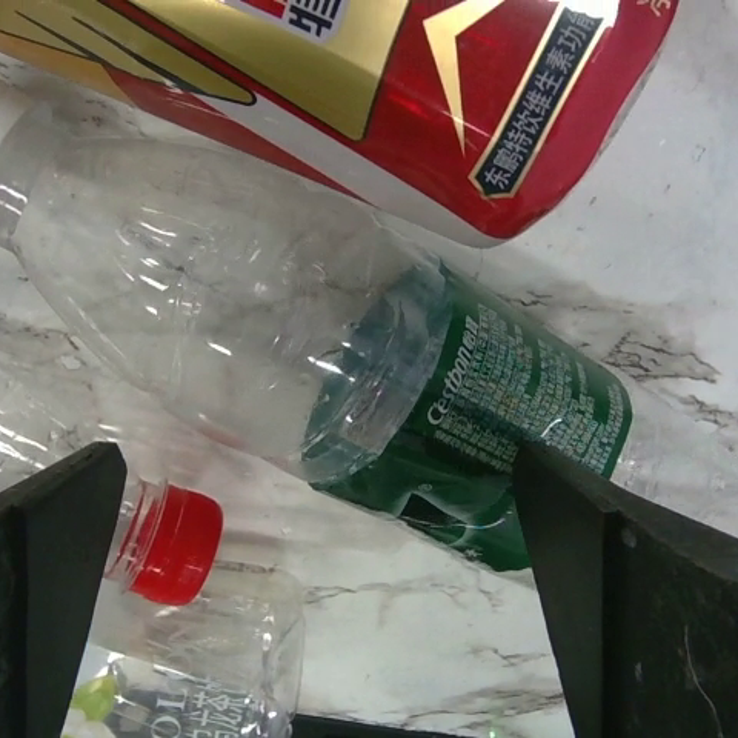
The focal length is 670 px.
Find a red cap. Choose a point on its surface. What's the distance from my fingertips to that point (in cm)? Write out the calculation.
Where the fingertips would meet: at (312, 456), depth ≈ 14.9 cm
Red cap: at (182, 531), depth ≈ 18.1 cm
Forward = object depth - fingertip depth = 18.1 - 14.9 = 3.2 cm
Right of the fingertips ≈ -3.7 cm
Down from the fingertips ≈ 2.5 cm
Total distance = sqrt(forward^2 + right^2 + down^2) = sqrt(3.2^2 + (-3.7)^2 + 2.5^2) = 5.5 cm
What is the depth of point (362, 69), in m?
0.098
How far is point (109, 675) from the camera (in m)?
0.185
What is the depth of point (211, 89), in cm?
10.2
